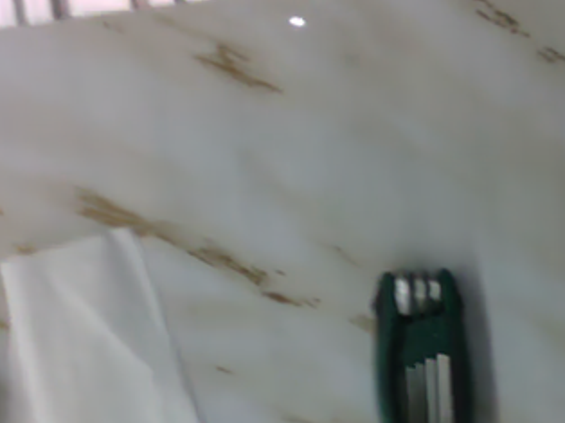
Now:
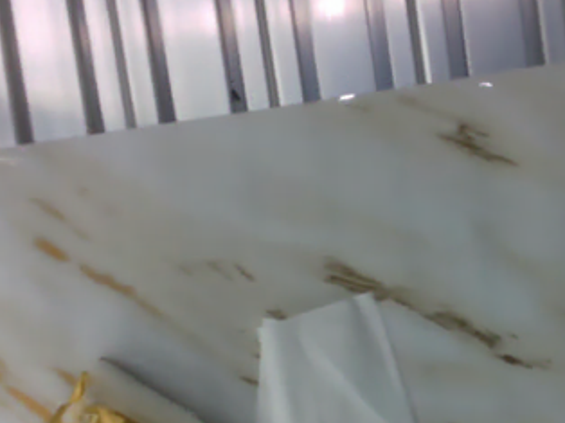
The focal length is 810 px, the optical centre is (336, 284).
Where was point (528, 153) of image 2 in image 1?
[291, 80]
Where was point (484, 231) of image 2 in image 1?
[248, 162]
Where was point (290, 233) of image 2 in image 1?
[41, 163]
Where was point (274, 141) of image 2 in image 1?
[21, 63]
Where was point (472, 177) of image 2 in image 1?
[234, 104]
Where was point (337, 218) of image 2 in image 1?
[91, 148]
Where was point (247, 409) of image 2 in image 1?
out of view
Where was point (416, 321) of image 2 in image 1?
[178, 257]
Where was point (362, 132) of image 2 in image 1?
[116, 55]
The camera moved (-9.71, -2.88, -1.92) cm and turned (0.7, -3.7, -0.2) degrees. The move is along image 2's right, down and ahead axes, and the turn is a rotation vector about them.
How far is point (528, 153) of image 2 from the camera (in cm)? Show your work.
Match in image 1: (291, 80)
Lens distortion: small
Without the rotation = (291, 80) rotated by (-0.7, 3.7, 0.2) degrees = (344, 91)
Shift in x = 344 - 528 = -184 px
Pixels from centre = 344 - 336 = 8 px
Depth = (focal length * move right - pixels from centre * move ahead) / shift = (810 * (-9.71) - 8 * (-1.92)) / (-184) = (-7865.1 - (-15.36)) / (-184) = -7849.74 / (-184) = 42.7 cm
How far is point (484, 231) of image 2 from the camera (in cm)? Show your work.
Match in image 1: (248, 162)
Lens distortion: small
Without the rotation = (248, 162) rotated by (-0.7, 3.7, 0.2) degrees = (301, 172)
Shift in x = 301 - 484 = -183 px
Pixels from centre = 301 - 336 = -35 px
Depth = (focal length * move right - pixels from centre * move ahead) / shift = (810 * (-9.71) - (-35) * (-1.92)) / (-183) = (-7865.1 - 67.2) / (-183) = -7932.3 / (-183) = 43.3 cm
